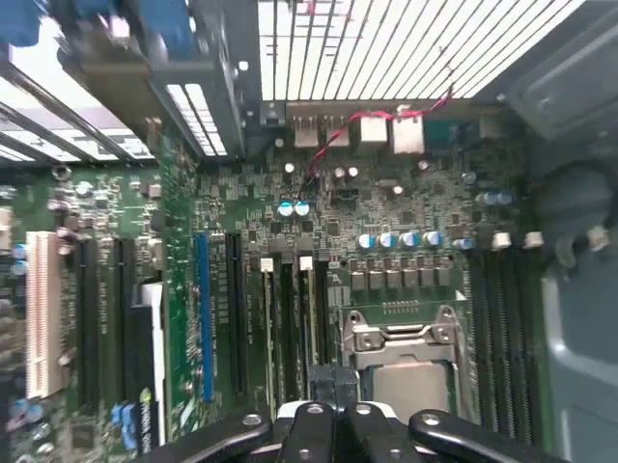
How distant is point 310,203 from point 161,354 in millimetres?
118

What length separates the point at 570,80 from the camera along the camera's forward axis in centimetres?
15.7

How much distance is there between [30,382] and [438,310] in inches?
8.83

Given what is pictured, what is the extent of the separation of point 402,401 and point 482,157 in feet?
0.51

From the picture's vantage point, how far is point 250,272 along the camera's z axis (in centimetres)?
22.0

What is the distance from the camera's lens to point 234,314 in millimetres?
216

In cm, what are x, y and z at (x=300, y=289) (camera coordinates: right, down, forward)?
(-0.4, 3.0, 22.0)

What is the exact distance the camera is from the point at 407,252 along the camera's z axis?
0.752 ft

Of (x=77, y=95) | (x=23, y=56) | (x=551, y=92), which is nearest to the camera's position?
(x=23, y=56)

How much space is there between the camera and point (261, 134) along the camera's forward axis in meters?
0.22

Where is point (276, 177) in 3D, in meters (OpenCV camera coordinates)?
(-0.018, -0.035, 0.226)

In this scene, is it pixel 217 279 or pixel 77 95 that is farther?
pixel 217 279

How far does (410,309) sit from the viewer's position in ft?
0.74

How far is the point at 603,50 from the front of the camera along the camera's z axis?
139 mm

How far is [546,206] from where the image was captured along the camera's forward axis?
0.23 m

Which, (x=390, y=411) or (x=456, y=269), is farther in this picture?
(x=456, y=269)

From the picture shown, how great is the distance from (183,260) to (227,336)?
6.3 cm
